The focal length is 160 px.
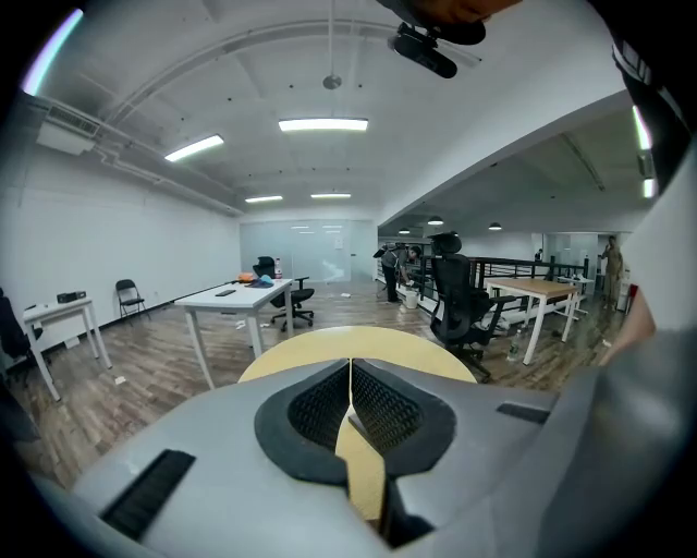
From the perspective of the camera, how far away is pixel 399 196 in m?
3.90

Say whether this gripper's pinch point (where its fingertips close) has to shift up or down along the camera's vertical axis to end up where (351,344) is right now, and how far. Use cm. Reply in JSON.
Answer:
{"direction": "down", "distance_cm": 17.5}

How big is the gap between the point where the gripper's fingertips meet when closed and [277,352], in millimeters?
477

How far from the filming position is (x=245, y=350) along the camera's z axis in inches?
62.16

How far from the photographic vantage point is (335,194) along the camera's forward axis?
4700 mm

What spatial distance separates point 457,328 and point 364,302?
247.1 centimetres

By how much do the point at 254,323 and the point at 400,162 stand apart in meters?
4.55

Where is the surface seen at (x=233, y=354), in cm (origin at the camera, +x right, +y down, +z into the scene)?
(-125.7, 81.8, 146.6)

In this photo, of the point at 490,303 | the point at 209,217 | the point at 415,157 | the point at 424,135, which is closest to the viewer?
the point at 490,303

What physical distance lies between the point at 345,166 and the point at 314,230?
2.37 metres

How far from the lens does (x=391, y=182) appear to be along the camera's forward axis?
14.097ft

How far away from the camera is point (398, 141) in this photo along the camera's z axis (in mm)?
3054

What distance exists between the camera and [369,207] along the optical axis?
18.301 ft

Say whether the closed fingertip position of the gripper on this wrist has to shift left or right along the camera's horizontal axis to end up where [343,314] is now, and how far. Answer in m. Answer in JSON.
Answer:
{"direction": "left", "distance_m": 0.122}

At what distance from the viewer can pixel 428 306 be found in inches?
111.48

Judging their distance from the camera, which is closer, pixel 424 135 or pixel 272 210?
pixel 424 135

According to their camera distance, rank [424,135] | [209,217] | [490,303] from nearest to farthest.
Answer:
[490,303] → [424,135] → [209,217]

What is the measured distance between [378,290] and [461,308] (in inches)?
137.82

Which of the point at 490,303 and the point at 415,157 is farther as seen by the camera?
the point at 415,157

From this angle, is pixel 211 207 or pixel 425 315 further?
pixel 211 207

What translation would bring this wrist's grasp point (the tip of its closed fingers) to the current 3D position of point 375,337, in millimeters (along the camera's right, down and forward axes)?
(86, 167, 488)

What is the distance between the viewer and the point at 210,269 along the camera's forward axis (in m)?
4.21

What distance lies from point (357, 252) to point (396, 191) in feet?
8.17

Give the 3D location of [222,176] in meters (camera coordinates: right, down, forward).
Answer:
(-4.030, -3.261, 3.925)

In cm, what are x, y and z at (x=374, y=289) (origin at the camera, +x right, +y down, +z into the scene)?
(69.3, 30.3, 474.5)

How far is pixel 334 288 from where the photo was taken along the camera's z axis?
4.87 meters

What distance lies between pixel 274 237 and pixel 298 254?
109.5cm
